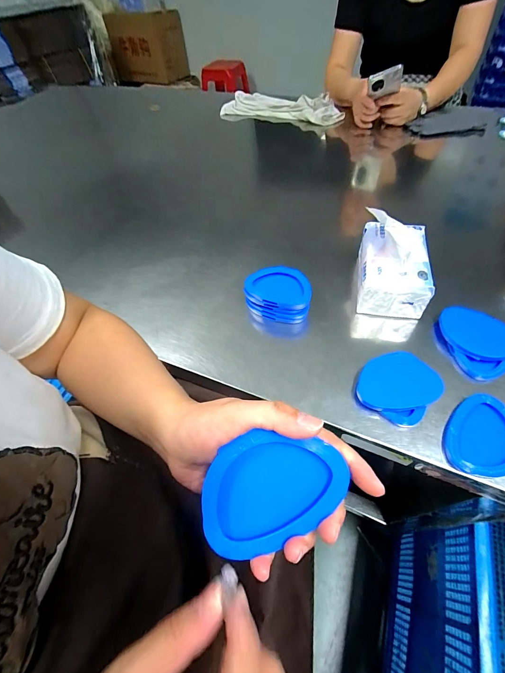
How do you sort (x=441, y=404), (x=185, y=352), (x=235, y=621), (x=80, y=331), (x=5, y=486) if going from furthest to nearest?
(x=185, y=352) → (x=441, y=404) → (x=80, y=331) → (x=5, y=486) → (x=235, y=621)

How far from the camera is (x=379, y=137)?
2.643 feet

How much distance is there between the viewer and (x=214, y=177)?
1461 millimetres

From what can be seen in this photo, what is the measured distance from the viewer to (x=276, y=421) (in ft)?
0.587

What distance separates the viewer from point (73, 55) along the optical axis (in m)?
1.812

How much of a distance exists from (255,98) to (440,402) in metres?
1.071

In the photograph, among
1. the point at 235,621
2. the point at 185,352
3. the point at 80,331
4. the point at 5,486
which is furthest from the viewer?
the point at 185,352

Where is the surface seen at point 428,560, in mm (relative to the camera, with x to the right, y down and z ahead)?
(390, 496, 626)

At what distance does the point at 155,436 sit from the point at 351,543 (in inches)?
35.31

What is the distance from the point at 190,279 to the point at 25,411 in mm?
357

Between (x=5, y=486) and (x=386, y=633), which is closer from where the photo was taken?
(x=5, y=486)

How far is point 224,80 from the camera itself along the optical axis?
223.2cm

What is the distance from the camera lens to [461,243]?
5.419 feet

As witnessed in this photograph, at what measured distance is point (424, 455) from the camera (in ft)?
1.018

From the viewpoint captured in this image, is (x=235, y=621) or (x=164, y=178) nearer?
(x=235, y=621)

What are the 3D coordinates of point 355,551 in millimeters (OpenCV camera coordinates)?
(300, 623, 830)

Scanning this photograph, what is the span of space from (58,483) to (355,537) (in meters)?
0.927

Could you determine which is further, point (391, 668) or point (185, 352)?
point (391, 668)

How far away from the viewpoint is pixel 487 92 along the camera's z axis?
5.437 feet

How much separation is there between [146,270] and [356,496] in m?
0.692

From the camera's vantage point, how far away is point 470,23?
0.729 meters

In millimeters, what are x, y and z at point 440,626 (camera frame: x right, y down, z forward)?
(358, 550, 534)

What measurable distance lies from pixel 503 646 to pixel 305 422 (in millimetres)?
1050
